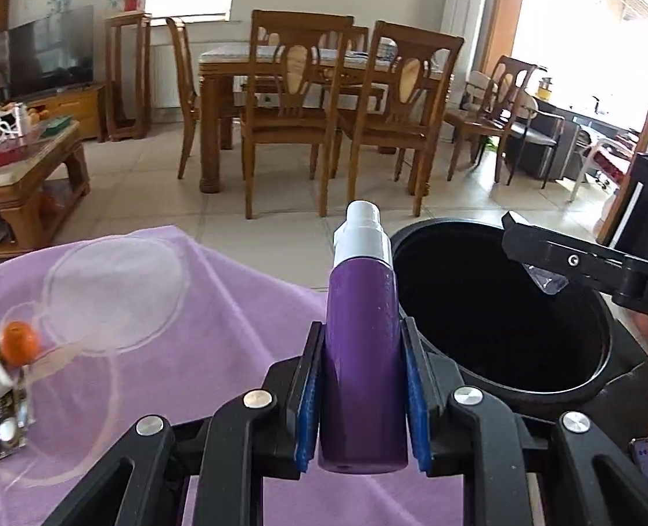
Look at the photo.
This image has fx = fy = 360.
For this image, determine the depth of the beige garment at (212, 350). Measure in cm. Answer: no beige garment visible
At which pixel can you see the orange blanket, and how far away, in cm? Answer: no orange blanket in this image
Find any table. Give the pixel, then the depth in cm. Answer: (197, 340), 26.2 cm
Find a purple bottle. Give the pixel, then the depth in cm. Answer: (361, 362), 9.7 cm
